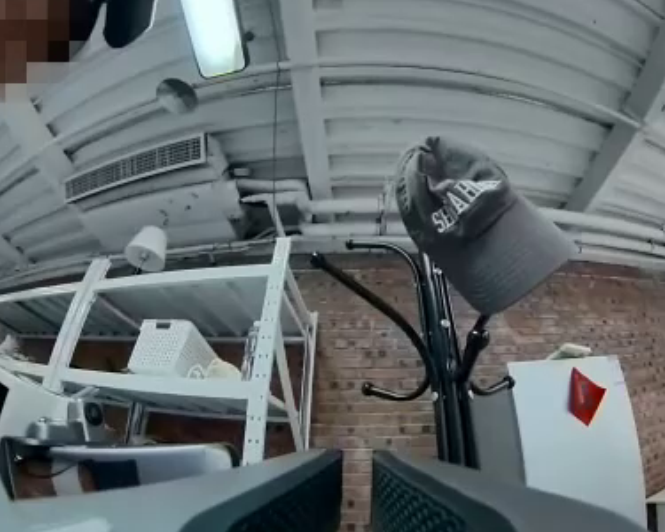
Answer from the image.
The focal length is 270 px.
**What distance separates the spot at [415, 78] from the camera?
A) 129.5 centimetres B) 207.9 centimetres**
A

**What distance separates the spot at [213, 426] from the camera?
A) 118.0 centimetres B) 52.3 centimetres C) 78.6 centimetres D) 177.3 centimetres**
A

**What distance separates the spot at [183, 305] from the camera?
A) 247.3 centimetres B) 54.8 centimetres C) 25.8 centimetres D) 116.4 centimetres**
D

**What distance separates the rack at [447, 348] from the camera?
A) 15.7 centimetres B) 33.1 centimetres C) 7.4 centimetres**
B

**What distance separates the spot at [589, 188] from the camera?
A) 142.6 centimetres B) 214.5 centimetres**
A

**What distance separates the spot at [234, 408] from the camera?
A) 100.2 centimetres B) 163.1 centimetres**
A

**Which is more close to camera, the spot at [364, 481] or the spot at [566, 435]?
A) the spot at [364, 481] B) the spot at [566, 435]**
B

